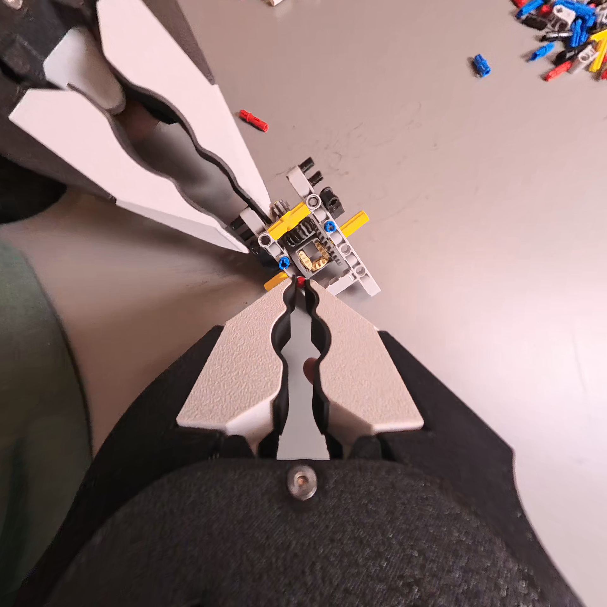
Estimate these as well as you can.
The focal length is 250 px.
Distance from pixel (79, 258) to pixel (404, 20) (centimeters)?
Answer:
30.0 centimeters or so.
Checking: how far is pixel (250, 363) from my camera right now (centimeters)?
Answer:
It's 8.1 centimeters away.
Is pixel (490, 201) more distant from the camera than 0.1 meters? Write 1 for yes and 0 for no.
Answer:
1
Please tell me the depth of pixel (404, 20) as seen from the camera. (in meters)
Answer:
That's 0.188 meters.
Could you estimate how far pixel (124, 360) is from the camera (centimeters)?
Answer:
18.3 centimeters or so.
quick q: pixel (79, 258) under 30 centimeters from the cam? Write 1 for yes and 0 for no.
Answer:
1
